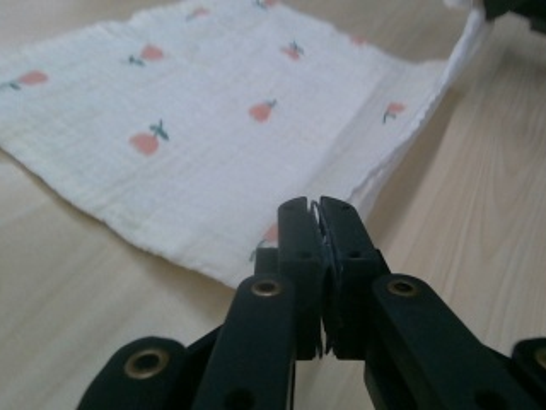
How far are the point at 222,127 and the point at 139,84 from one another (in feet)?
0.220

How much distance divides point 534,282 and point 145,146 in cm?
22.4

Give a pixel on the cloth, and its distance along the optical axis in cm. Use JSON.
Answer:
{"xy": [198, 128], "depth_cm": 22.7}

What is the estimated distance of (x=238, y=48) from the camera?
29.6cm

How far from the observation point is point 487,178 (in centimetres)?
24.1

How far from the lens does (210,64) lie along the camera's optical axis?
27.5 centimetres

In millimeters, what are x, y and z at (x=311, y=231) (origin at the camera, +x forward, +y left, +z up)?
(87, -9, -6)

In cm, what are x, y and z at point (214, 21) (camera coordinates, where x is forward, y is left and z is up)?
(32.1, 5.1, 15.9)

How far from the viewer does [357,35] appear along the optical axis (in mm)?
349

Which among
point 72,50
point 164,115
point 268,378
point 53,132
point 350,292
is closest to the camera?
point 268,378

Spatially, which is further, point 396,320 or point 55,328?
point 55,328

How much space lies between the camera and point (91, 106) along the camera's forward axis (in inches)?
8.88

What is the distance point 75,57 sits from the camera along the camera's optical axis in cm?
25.5

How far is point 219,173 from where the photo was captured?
0.207m

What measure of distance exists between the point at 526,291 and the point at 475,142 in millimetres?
119

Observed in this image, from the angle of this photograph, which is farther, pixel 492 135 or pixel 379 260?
pixel 492 135

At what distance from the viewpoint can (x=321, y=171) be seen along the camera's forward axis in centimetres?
22.1

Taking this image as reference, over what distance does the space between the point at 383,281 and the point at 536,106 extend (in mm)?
335
